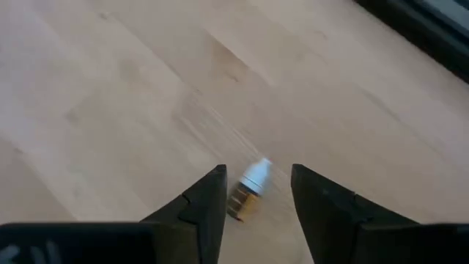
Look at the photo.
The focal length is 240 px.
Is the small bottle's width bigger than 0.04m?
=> Nope.
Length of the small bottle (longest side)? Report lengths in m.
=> around 0.050m
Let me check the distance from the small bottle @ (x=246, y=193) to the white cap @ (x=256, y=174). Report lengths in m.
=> Best guess: 0.016m.
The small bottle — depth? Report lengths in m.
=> Close to 0.168m.
